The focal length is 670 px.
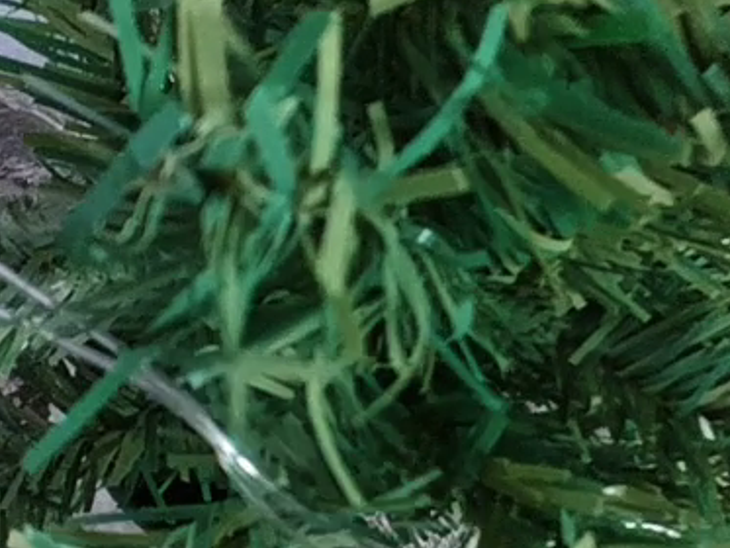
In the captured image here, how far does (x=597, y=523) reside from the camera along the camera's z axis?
0.071 m

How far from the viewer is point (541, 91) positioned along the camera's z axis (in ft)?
0.176

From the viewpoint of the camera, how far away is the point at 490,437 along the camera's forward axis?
0.286 ft

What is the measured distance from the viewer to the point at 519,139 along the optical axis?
0.186 feet

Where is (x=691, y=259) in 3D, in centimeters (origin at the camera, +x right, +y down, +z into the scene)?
(4.7, -0.3, 8.9)

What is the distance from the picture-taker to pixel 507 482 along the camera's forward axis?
80 millimetres

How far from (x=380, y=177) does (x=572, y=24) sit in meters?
0.021

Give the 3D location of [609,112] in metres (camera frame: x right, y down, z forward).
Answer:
(0.020, -0.014, 0.052)

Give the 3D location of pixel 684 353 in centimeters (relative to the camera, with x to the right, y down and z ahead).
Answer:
(4.9, 1.2, 9.6)

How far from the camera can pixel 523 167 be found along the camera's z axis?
0.210 feet

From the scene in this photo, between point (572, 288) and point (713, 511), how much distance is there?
0.041 m

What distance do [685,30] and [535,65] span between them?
13 mm

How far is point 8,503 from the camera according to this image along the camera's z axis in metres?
0.103

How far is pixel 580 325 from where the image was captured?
0.350 ft

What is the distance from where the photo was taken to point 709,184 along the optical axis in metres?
0.065
